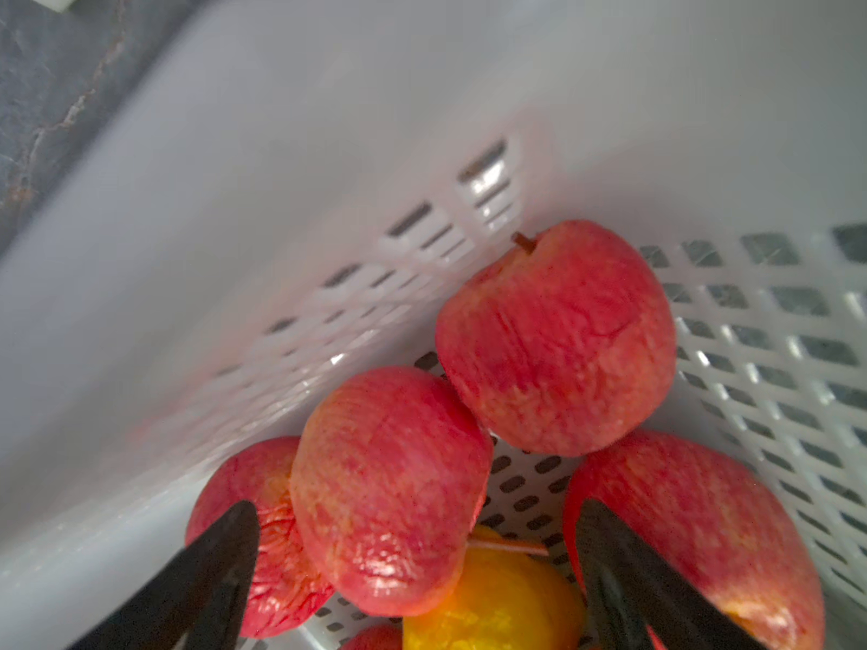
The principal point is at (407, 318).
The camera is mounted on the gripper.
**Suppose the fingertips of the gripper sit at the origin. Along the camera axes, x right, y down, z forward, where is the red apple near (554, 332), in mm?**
(28, -47, -24)

